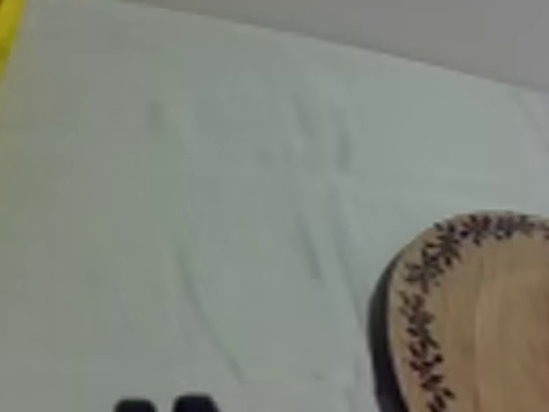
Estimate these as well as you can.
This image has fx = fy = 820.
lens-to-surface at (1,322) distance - 34.5 cm
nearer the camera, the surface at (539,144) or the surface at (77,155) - the surface at (77,155)
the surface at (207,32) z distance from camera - 63.6 cm
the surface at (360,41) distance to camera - 69.3 cm
